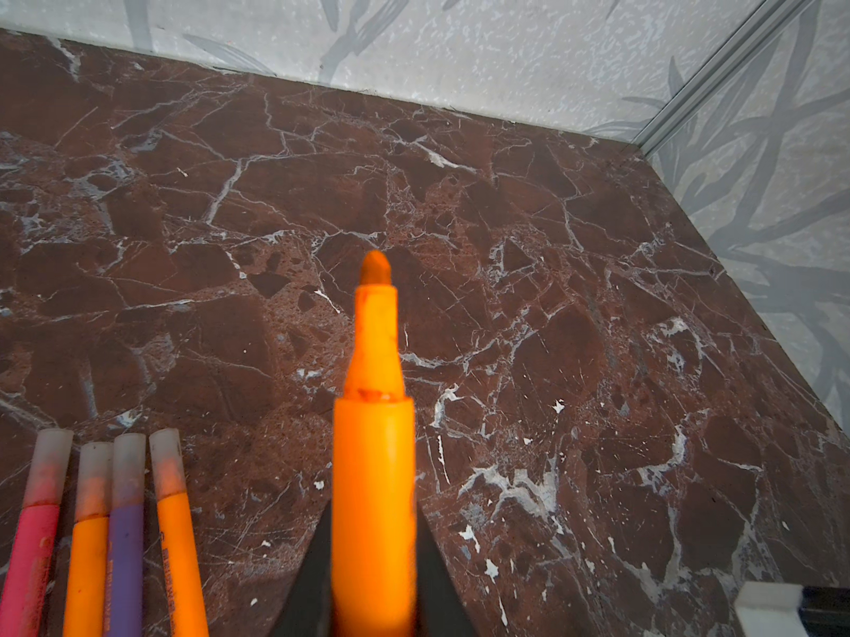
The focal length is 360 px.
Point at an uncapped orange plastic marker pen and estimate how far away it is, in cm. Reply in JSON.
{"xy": [373, 458], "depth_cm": 5.9}
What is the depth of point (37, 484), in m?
0.181
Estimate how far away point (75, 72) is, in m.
0.332
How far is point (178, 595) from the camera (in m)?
0.178
